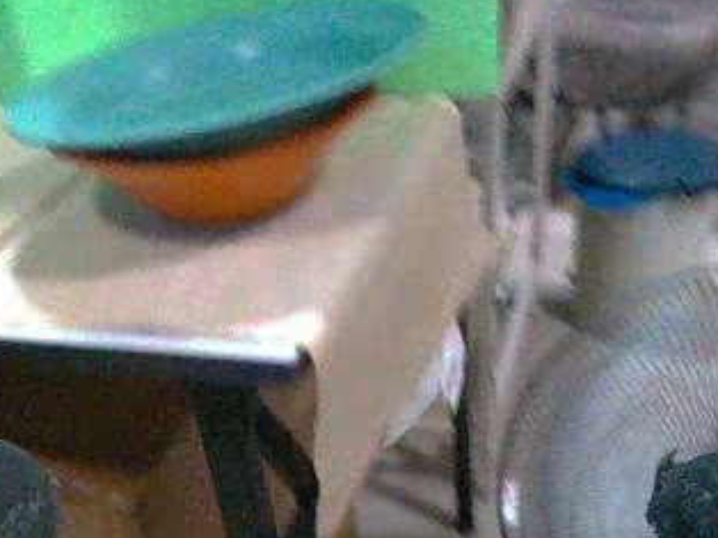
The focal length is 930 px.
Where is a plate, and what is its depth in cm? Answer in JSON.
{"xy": [232, 81], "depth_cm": 53.0}
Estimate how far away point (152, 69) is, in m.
0.543
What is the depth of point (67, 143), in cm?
40.9
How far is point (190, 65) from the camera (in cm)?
54.4
